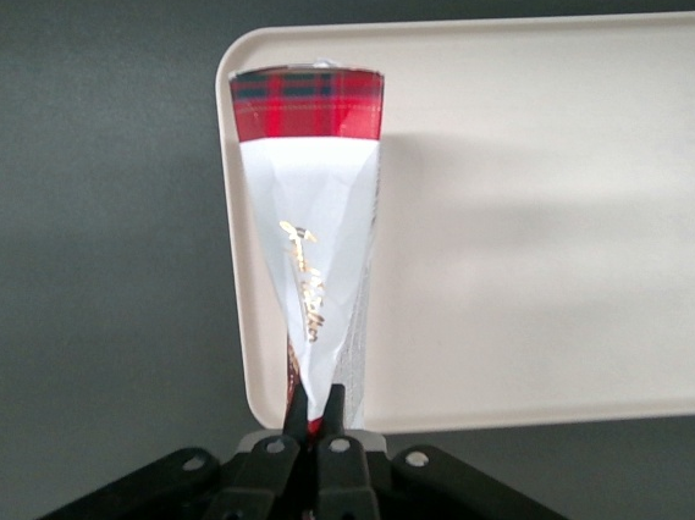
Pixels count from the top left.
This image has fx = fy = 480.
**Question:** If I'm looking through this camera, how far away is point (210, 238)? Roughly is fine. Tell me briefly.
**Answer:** Approximately 12 inches.

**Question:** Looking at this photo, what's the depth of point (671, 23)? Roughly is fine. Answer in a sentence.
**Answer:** It's about 11 inches away.

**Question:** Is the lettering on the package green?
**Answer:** No, the lettering on the package is gold.

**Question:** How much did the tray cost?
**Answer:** Can't tell from the photo.

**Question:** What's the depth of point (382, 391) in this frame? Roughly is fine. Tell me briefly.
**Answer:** Looks like 13 inches.

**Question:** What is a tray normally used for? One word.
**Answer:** Carrying

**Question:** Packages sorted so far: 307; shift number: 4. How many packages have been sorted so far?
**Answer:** 307 packages have been sorted so far.

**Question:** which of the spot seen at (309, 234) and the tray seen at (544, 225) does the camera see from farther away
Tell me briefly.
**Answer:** The tray.

